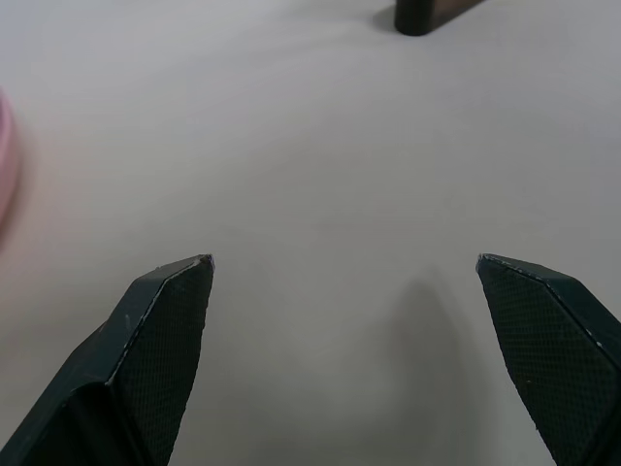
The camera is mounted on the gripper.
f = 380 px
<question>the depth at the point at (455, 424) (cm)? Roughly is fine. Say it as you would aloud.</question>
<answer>nine centimetres</answer>
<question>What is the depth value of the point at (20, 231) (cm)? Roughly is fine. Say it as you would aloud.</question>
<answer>fifteen centimetres</answer>
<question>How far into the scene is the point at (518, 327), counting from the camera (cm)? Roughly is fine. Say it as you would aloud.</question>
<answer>eight centimetres</answer>
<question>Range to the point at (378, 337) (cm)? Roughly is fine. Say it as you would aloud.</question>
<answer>eleven centimetres</answer>
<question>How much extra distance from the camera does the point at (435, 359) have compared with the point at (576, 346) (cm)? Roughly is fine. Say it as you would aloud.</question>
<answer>four centimetres</answer>
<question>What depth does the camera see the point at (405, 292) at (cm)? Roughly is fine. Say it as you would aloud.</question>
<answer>twelve centimetres</answer>
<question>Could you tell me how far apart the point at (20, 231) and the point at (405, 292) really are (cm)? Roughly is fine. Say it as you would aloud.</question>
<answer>fifteen centimetres</answer>
